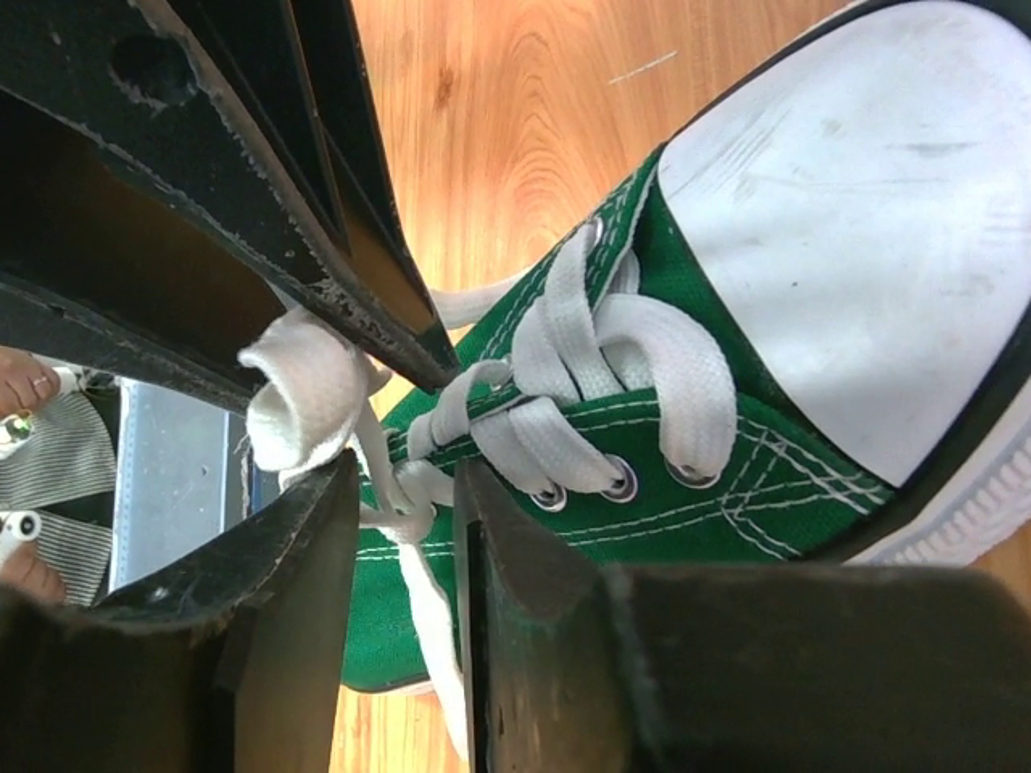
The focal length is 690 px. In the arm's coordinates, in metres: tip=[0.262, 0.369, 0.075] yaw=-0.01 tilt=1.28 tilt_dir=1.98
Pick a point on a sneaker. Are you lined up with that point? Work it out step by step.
Sneaker: pixel (791, 371)
Spot straight below the gripper: (403, 466)
Error right in the image ≈ 0.075 m
Error up in the image ≈ 0.011 m
Image right, in the arm's axes = (cos(yaw), sin(yaw)) = (cos(-0.01), sin(-0.01)) = (1.000, -0.010)
Image up, in the arm's axes = (-sin(yaw), cos(yaw)) = (0.010, 1.000)
Move = error right × image right + error up × image up = 0.075 × (1.000, -0.010) + 0.011 × (0.010, 1.000) = (0.075, 0.010) m
New position = tip + move = (0.262, 0.369) + (0.075, 0.010) = (0.337, 0.379) m
Distance to move = √(0.075² + 0.010²) = 0.076 m
Lined up (within 0.02 m)? 0.076 ≥ 0.02, so no
